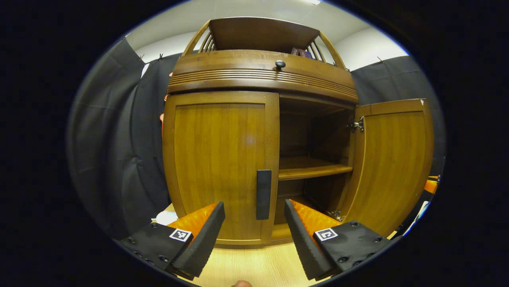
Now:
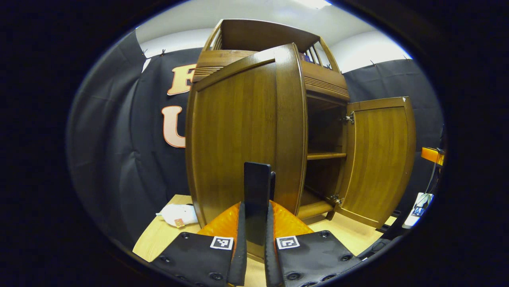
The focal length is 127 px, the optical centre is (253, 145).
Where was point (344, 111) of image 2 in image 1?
[352, 116]
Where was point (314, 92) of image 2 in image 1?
[314, 94]
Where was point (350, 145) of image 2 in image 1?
[358, 157]
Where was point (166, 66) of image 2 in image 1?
[163, 71]
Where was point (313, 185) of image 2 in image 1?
[316, 197]
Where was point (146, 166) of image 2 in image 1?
[147, 171]
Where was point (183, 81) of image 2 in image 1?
hidden
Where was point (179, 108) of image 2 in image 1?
hidden
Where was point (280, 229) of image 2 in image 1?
on the gripper
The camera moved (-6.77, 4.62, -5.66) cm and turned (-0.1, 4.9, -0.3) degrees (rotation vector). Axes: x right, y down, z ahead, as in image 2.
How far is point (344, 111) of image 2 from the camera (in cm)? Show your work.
Match in image 1: (352, 116)
Lens distortion: too large to triangulate
Estimated depth ≈ 39.1 cm
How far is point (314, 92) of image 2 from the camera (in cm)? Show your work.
Match in image 1: (314, 94)
Lens distortion: too large to triangulate
Estimated depth ≈ 34.9 cm
